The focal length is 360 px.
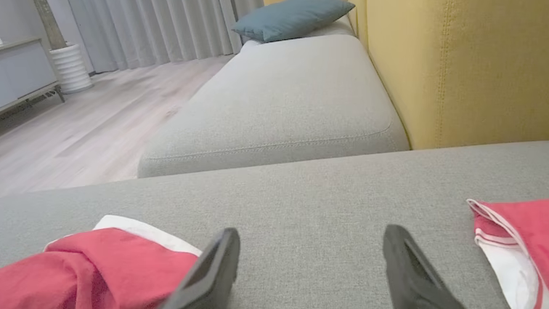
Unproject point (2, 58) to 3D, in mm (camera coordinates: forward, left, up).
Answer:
(2642, 1834, 638)

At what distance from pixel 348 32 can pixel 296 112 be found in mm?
1222

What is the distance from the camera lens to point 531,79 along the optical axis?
52.3 centimetres

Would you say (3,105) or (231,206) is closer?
(231,206)

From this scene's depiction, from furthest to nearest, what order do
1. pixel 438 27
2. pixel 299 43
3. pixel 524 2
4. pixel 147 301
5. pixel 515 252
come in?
pixel 299 43 → pixel 438 27 → pixel 524 2 → pixel 515 252 → pixel 147 301

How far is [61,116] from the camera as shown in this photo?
2.69 meters

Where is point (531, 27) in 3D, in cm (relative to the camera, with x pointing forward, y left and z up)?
(49.5, -36.0, 18.0)

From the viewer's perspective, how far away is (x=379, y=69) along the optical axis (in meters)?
1.10

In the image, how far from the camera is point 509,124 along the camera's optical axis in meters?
0.56

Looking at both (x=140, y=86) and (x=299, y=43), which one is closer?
(x=299, y=43)

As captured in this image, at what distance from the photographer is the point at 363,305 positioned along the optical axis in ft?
0.84

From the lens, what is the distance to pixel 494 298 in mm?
236

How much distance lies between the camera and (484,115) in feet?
1.83

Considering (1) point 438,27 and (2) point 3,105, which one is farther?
(2) point 3,105

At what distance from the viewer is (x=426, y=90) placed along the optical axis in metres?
0.61

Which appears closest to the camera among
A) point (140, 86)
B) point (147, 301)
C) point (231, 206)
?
point (147, 301)

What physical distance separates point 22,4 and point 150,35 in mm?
1076

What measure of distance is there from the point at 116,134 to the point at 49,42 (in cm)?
188.2

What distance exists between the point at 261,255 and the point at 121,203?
0.823 feet

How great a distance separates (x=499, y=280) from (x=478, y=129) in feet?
1.30

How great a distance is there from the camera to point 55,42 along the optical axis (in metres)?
3.41

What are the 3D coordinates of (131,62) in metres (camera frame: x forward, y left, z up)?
(4.129, 1.519, 0.956)

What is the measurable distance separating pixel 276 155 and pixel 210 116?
0.21m
